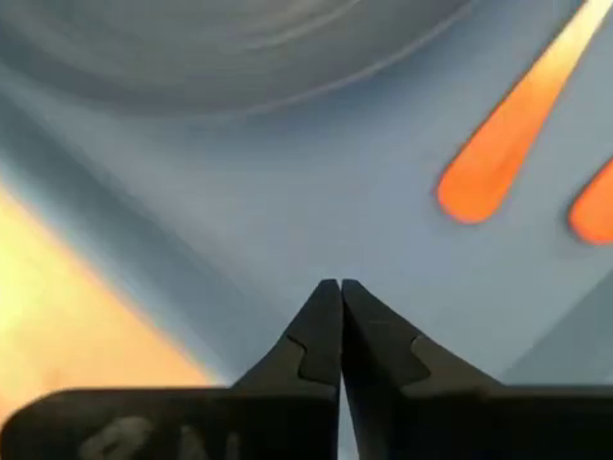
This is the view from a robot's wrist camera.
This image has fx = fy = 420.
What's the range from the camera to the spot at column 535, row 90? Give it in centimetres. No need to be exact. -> 14cm
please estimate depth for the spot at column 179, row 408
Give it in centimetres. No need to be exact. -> 3cm
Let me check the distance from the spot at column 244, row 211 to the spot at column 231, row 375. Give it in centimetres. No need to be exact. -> 7cm
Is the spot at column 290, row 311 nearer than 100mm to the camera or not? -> no
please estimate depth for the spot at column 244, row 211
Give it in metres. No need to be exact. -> 0.17m
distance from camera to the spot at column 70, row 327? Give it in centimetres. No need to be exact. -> 19cm
